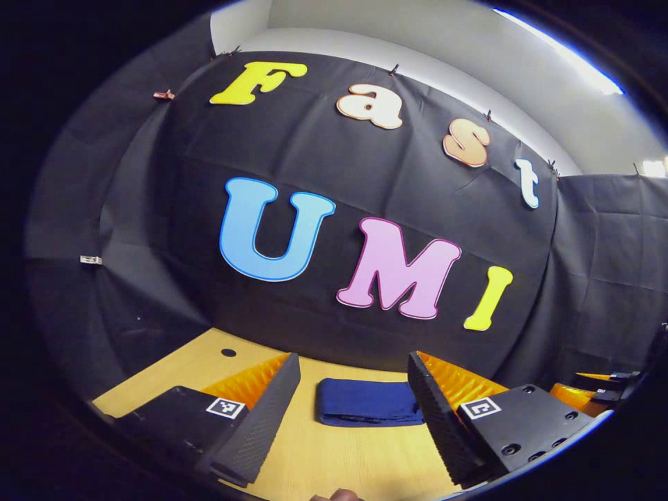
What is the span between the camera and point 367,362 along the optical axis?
2.215 ft

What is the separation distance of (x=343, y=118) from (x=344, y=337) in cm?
78.1

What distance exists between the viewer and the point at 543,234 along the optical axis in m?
0.640

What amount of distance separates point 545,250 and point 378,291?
0.790 meters

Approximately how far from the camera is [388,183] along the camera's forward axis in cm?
61.1

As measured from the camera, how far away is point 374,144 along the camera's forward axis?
594mm

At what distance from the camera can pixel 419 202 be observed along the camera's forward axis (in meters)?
0.625

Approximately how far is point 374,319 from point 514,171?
0.874 metres

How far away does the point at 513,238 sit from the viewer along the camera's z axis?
638 millimetres

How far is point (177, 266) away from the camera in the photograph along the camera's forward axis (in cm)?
61.8

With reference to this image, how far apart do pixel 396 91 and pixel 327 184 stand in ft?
1.637

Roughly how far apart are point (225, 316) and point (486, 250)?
925 millimetres

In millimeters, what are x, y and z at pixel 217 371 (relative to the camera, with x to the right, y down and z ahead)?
(-381, 429, 538)

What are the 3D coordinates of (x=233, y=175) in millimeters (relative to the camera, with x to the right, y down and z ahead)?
(-301, -249, 579)

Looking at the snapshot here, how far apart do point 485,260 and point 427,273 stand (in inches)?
9.48

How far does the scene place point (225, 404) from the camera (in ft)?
0.188

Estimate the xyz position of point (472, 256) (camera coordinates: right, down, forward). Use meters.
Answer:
(0.457, 0.021, 0.639)

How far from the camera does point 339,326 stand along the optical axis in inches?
25.49
